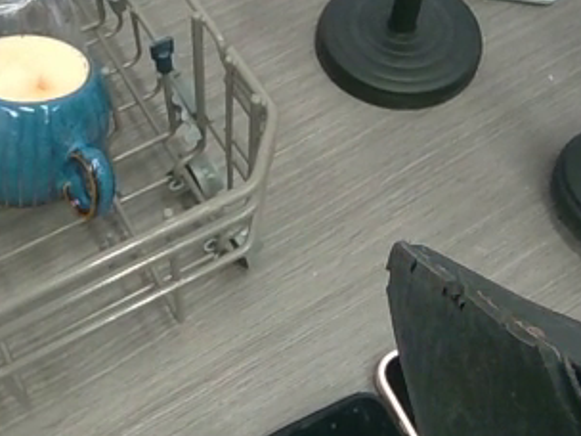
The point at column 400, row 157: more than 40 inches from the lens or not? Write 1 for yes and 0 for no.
0
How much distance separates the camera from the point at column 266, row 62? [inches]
20.3
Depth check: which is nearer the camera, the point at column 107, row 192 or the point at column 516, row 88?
point at column 107, row 192
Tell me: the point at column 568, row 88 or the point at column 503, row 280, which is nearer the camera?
point at column 503, row 280
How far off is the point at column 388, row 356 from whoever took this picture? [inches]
16.4
